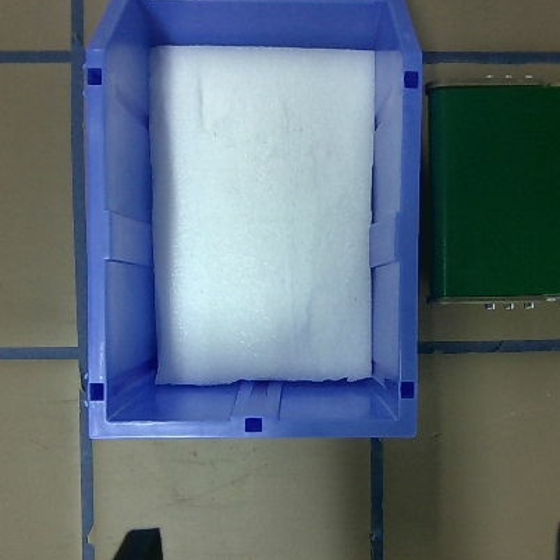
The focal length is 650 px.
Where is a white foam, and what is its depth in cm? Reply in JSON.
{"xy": [262, 128], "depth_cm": 49.5}
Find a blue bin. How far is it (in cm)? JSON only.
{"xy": [126, 400], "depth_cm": 42.9}
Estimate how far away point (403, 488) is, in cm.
54.5
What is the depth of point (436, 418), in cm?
54.3
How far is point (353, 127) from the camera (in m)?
0.498
